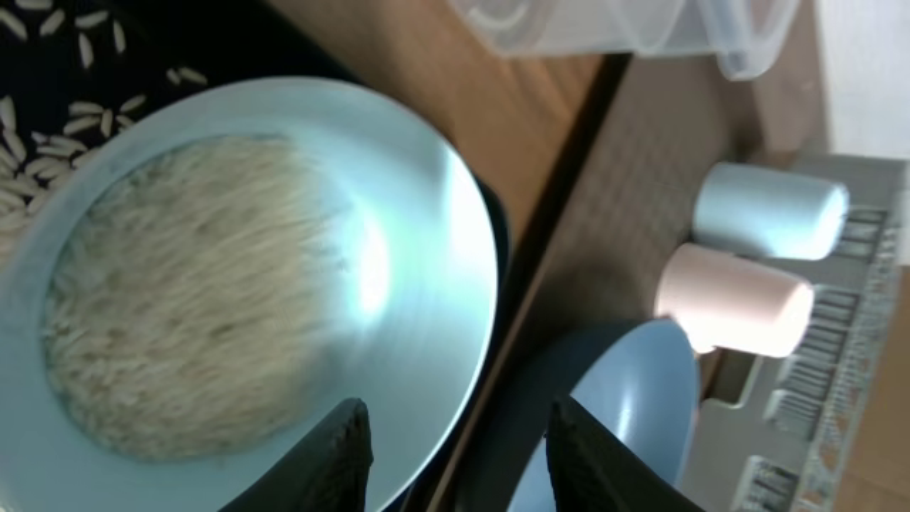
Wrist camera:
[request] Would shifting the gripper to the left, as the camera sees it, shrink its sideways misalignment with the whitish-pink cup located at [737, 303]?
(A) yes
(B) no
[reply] (B) no
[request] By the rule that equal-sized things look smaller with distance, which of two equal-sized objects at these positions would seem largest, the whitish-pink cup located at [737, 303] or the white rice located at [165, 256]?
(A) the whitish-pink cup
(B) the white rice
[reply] (B) the white rice
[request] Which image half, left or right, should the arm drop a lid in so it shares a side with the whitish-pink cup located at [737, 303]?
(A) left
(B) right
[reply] (B) right
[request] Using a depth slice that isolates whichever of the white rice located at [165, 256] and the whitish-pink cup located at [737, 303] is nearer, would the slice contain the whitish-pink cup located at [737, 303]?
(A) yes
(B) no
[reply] (B) no
